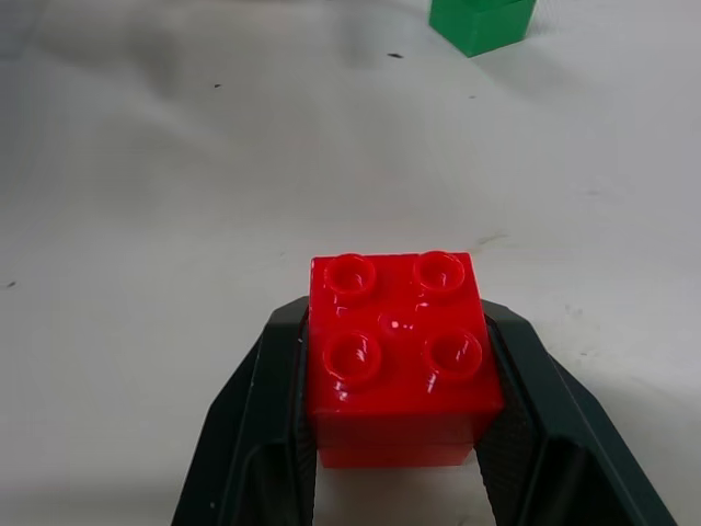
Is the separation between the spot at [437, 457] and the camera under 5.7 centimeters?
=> no
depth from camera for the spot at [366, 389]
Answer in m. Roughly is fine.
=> 0.07 meters
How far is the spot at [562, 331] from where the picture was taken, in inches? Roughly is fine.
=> 5 inches
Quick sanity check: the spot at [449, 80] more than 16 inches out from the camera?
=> no
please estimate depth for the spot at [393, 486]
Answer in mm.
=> 86 millimeters
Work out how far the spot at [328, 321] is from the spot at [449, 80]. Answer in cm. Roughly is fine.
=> 14 centimeters
